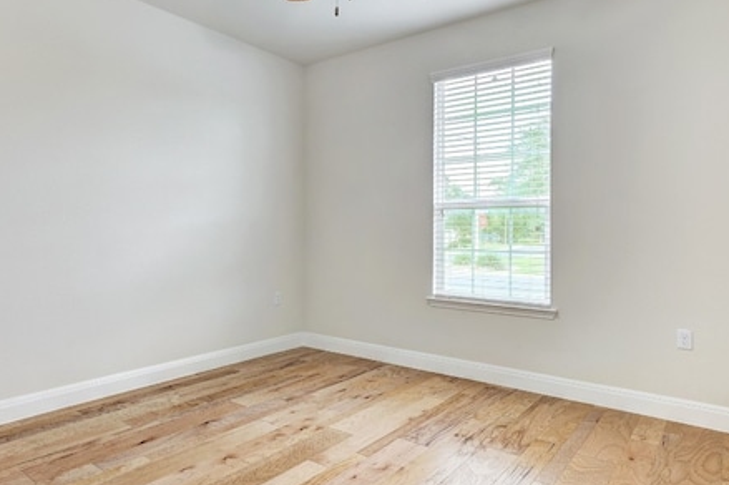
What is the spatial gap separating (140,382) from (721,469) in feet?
10.8

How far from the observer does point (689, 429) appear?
2903 mm

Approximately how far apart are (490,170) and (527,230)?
19.6 inches

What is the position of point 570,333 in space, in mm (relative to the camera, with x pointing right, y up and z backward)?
(1320, -587, -3350)

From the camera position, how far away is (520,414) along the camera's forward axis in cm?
304

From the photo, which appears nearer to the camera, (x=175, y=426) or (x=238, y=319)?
(x=175, y=426)

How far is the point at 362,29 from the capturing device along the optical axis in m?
3.79

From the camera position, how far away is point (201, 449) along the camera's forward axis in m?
2.39

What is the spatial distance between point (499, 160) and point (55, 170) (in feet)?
9.63

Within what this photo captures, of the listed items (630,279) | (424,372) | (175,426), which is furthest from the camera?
(424,372)

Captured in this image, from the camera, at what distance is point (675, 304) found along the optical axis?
9.94ft

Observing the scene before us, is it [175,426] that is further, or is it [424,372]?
[424,372]

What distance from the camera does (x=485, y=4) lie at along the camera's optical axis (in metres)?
3.43

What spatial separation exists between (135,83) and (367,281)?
2384mm

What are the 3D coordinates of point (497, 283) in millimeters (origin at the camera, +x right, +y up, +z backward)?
(930, -289, -3621)

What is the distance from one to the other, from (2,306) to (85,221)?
68cm

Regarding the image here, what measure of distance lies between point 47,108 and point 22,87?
168 millimetres

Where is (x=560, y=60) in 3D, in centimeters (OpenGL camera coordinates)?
(126, 119, -334)

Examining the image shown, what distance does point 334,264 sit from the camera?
14.7 feet

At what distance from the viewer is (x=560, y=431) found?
2.80 meters

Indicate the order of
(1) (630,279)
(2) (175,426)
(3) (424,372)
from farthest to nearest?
(3) (424,372)
(1) (630,279)
(2) (175,426)

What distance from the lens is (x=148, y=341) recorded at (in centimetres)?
334

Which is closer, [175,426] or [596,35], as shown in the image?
[175,426]
